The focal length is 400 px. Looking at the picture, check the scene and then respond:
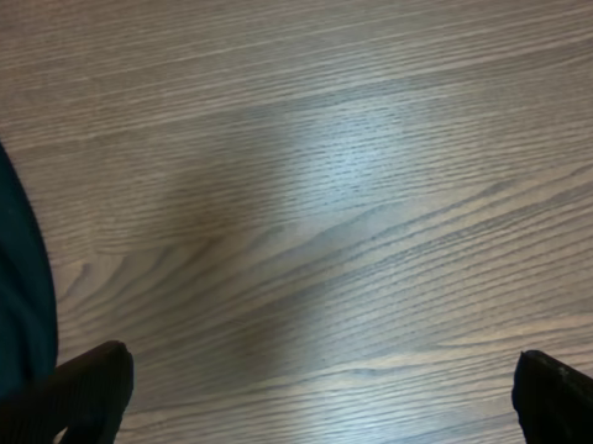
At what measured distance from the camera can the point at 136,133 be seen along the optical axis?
1.000ft

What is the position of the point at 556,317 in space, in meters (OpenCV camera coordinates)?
(0.216, 0.080, 0.316)

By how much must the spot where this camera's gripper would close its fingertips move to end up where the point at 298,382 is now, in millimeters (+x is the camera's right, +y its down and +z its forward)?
(-4, 94, 224)

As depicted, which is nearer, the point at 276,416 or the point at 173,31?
the point at 173,31

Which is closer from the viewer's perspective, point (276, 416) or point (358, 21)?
point (358, 21)

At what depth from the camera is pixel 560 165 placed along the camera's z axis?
0.307 meters

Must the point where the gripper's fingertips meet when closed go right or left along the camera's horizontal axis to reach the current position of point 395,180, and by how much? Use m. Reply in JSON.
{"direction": "right", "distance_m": 0.071}

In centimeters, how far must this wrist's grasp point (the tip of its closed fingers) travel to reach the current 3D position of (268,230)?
21.8

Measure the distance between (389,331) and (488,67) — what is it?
22.2 cm

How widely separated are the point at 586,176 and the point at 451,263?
13.2 cm

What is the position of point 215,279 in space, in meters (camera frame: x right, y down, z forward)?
(-0.061, 0.044, 0.312)

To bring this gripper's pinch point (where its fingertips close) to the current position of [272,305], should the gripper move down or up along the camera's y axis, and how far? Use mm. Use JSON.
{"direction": "down", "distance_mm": 31}

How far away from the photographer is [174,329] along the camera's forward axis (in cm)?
31.5

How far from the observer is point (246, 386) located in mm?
319

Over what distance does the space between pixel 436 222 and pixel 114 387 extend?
0.879ft

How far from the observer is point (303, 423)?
12.64 inches

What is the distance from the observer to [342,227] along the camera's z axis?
310mm

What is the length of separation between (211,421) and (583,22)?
0.432m

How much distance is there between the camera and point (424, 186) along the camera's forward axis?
308 mm

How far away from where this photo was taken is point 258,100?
0.994 feet

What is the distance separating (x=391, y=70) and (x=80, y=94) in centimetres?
23.0

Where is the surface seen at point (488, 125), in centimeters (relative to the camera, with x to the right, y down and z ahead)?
(15.1, -7.6, 30.4)

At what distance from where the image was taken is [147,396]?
319 mm

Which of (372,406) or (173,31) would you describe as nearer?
(173,31)

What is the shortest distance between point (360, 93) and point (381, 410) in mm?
253
